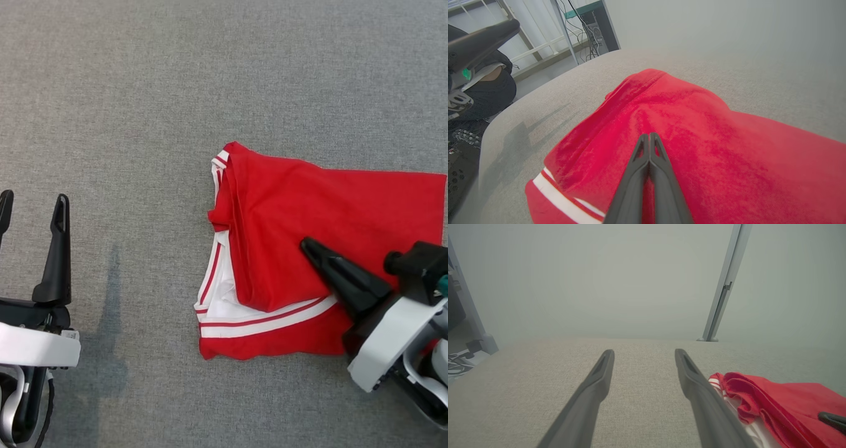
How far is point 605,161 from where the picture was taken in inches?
It's roughly 4.6 inches from the lens.
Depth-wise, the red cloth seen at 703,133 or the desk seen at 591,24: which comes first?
The red cloth is closer.
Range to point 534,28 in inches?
Close to 63.7 inches.
